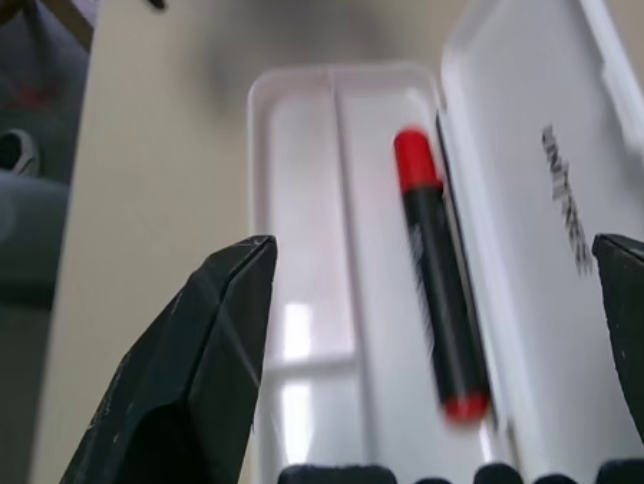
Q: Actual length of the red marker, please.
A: 0.121 m
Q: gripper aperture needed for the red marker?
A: 0.016 m
